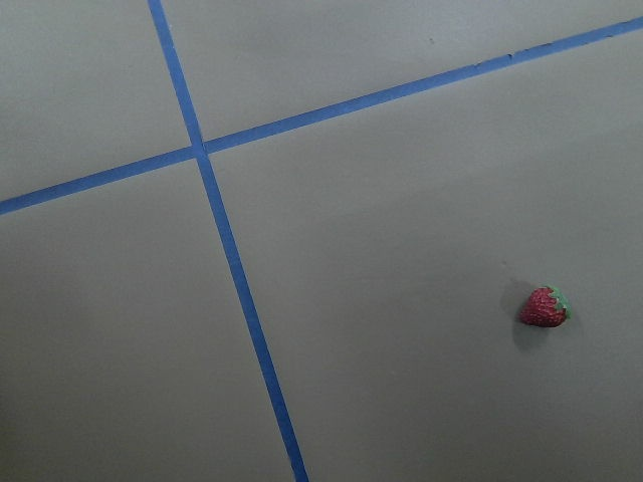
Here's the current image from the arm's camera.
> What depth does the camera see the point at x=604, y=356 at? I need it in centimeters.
38.3
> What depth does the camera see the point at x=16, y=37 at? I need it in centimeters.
36.3
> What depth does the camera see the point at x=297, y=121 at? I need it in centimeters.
37.5
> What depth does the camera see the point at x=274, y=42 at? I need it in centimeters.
37.6
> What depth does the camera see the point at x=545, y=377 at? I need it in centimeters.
37.9
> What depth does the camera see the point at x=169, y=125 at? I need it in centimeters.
36.8
